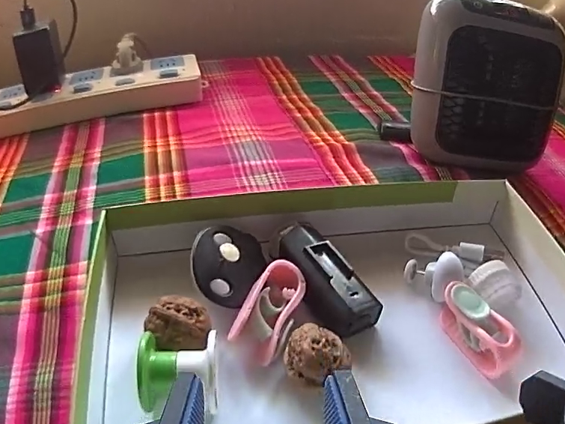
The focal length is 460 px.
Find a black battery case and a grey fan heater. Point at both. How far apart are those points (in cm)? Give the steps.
Black battery case: at (330, 279), depth ≈ 21.4 cm
Grey fan heater: at (487, 85), depth ≈ 27.6 cm
Difference in the image plane ≈ 18.2 cm
Depth difference = 27.6 − 21.4 = 6.2 cm
Straight-line distance = √(difference in the image plane² + depth difference²) = √(18.2² + 6.2²) = 19.2 cm
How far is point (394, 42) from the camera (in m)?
0.545
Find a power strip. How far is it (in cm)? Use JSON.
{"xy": [83, 100], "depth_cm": 37.7}
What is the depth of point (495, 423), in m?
0.146
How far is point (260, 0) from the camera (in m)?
0.495
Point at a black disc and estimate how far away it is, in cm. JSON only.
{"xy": [225, 264], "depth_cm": 21.9}
